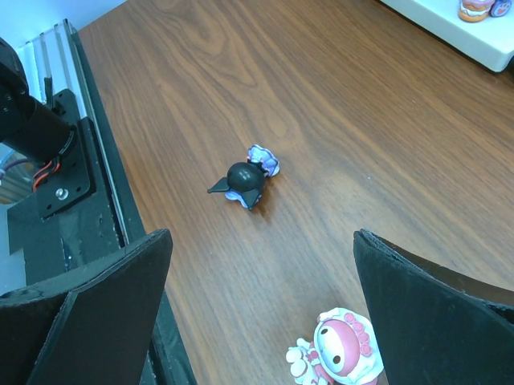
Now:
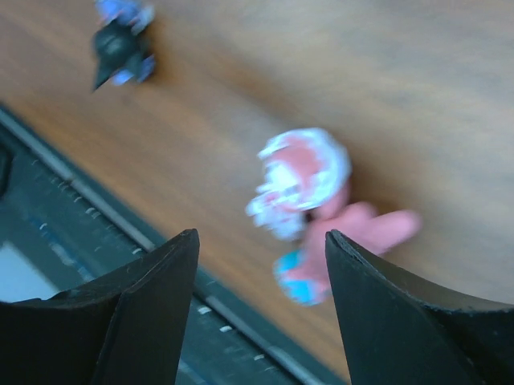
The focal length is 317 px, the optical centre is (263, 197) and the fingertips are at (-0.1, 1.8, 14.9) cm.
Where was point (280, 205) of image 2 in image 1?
[317, 365]
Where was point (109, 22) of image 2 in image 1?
[256, 161]
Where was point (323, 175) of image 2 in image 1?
[364, 360]
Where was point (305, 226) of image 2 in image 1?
out of view
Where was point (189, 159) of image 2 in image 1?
[246, 281]
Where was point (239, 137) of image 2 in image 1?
[298, 289]
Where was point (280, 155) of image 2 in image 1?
[336, 324]
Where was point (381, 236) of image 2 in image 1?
out of view
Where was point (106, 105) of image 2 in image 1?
[201, 203]
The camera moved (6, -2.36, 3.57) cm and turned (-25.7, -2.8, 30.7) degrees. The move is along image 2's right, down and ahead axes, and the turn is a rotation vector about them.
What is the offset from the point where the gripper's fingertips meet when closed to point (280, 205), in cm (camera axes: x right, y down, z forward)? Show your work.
Match in image 1: (317, 365)
Lens distortion: small
Without the rotation = (317, 365) rotated by (25.7, 2.8, -30.7) degrees = (363, 167)
Shift in x = 363 - 280 = 83 px
Pixels from centre = 363 - 263 = 100 px
Depth = (focal length * move right - pixels from centre * move ahead) / shift = (317 * 6 - 100 * 3.57) / 83 = (1902 - 357) / 83 = 1545 / 83 = 18.6 cm
Right of the camera = (x - centre x) * depth / focal length = (280 - 263) * 18.6 / 317 = 1.0 cm
Down from the camera = (y - centre y) * depth / focal length = (205 - 197) * 18.6 / 317 = 0.5 cm
Offset = (right, down, depth) - fingertips = (1.0, 0.5, 18.6) - (-0.1, 1.8, 14.9) = (1.1, -1.3, 3.7) cm
Between the fingers? no
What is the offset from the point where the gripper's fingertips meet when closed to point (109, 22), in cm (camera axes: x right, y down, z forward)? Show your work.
Match in image 1: (256, 161)
Lens distortion: small
Without the rotation = (256, 161) rotated by (25.7, 2.8, -30.7) degrees = (209, 12)
Shift in x = 209 - 109 = 100 px
Pixels from centre = 209 - 263 = -54 px
Depth = (focal length * move right - pixels from centre * move ahead) / shift = (317 * 6 - (-54) * 3.57) / 100 = (1902 - (-192.78)) / 100 = 2094.78 / 100 = 20.9 cm
Right of the camera ~ -10.3 cm
Down from the camera ~ -11.8 cm
Offset = (right, down, depth) - fingertips = (-10.3, -11.8, 20.9) - (-0.1, 1.8, 14.9) = (-10.2, -13.6, 6.0) cm
Between the fingers? no
